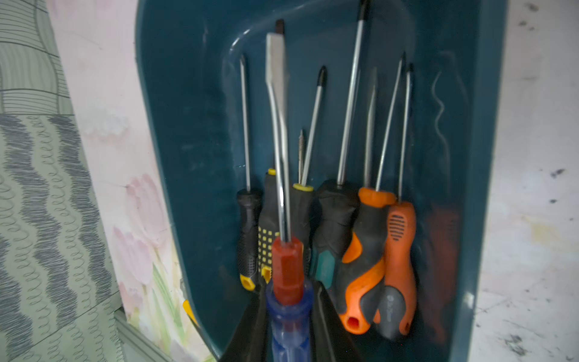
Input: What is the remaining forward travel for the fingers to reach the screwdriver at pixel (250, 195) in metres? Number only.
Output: 0.081
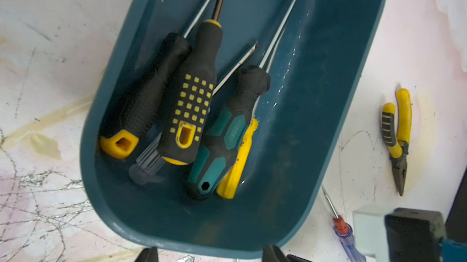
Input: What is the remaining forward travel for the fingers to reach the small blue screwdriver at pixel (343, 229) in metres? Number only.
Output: 0.151
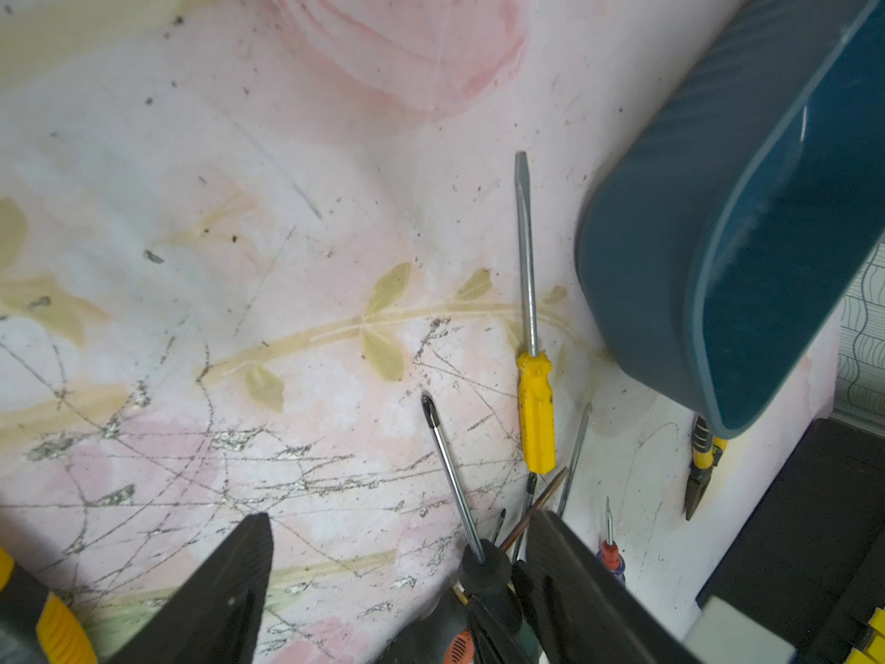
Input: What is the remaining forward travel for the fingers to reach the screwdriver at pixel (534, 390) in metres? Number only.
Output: 0.097
